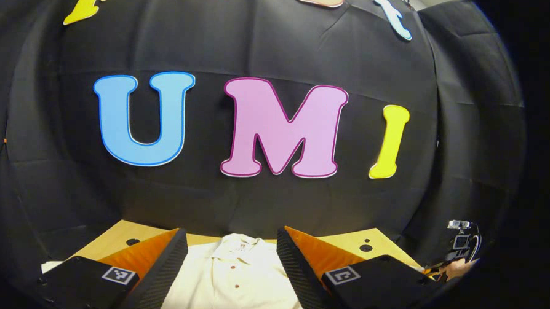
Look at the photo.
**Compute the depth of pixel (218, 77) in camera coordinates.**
Around 47.5 centimetres.

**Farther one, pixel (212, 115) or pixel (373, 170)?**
My answer is pixel (373, 170).

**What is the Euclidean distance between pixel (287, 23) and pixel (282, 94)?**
I'd say 26.7 centimetres.

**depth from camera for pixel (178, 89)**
Approximately 45.8 centimetres.

